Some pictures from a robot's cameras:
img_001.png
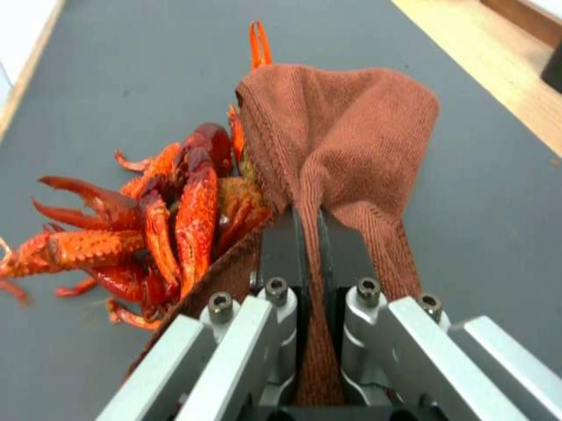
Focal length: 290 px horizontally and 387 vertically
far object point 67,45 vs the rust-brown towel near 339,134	point 67,45
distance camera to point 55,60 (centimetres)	24.7
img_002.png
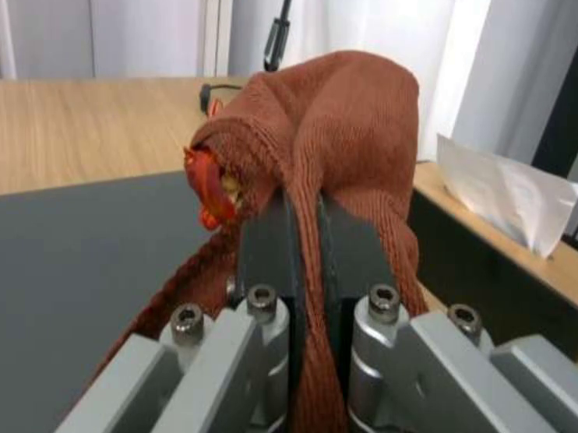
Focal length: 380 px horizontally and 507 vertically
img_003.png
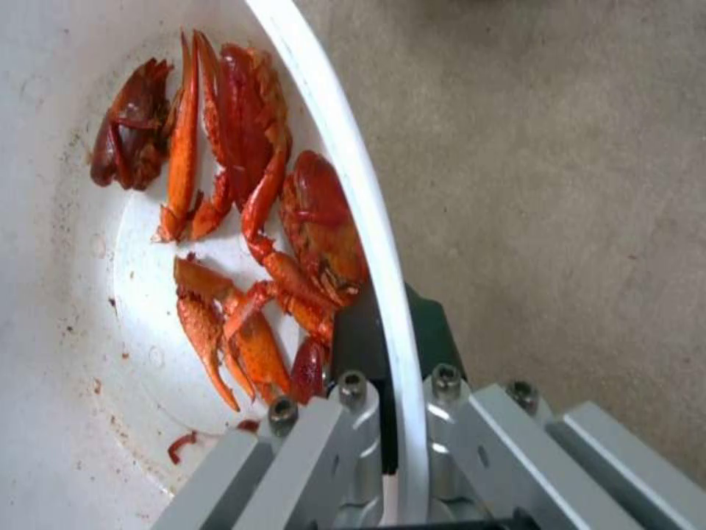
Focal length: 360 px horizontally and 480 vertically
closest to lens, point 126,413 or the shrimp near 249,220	shrimp near 249,220
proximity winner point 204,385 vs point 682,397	point 204,385
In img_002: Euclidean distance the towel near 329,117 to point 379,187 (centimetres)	3.1
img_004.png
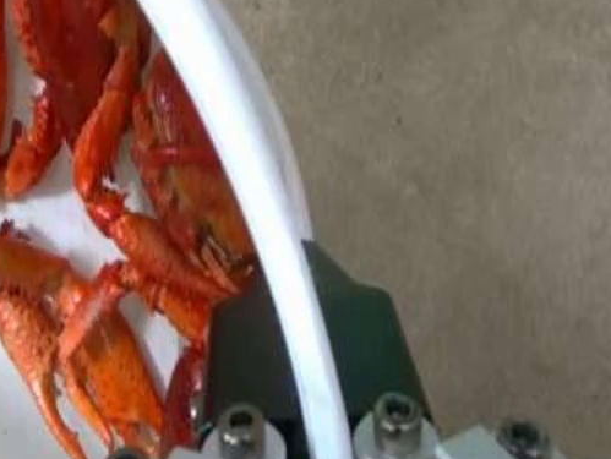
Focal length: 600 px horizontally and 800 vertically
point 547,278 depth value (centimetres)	69.9
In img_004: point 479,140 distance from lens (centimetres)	71.3
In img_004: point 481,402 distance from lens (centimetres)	73.0
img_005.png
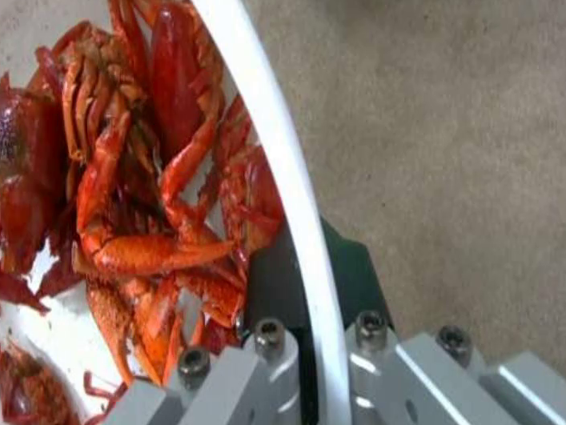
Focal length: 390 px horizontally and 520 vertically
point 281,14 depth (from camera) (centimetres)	79.6
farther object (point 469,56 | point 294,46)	point 294,46
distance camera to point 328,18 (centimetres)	75.9
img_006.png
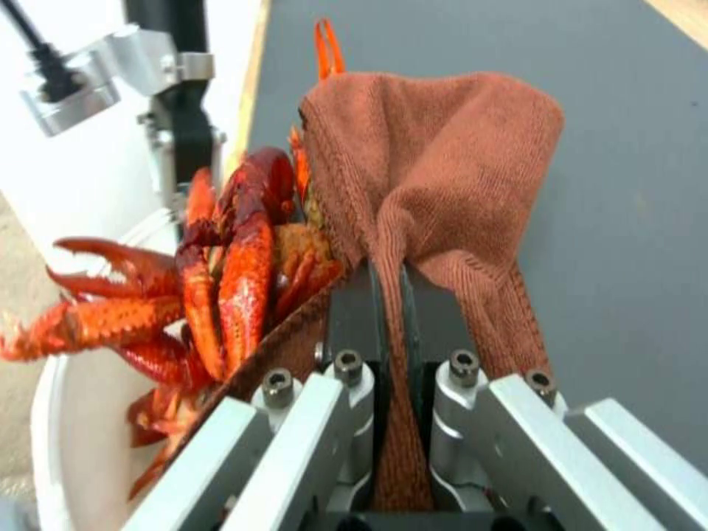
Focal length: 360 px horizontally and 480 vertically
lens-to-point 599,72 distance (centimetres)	32.1
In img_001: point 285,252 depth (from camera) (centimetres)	10.3
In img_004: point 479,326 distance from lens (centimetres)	72.4
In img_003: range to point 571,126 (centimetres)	62.1
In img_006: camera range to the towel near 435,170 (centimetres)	16.3
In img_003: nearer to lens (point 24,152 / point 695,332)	point 24,152
